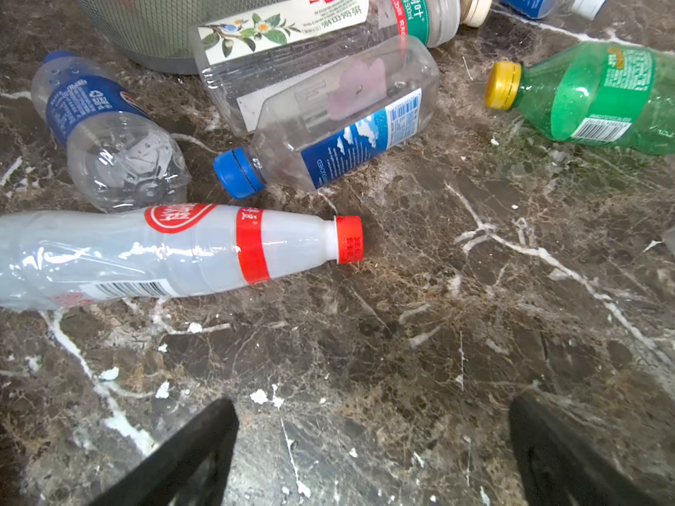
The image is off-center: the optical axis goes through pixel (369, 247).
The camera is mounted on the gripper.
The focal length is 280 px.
Input: Describe the white bottle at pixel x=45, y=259's position with the gripper's fingertips as the reference point: three values x, y, z in cm, camera axes x right, y down, z forward.
Output: (-16.7, -4.6, 5.1)
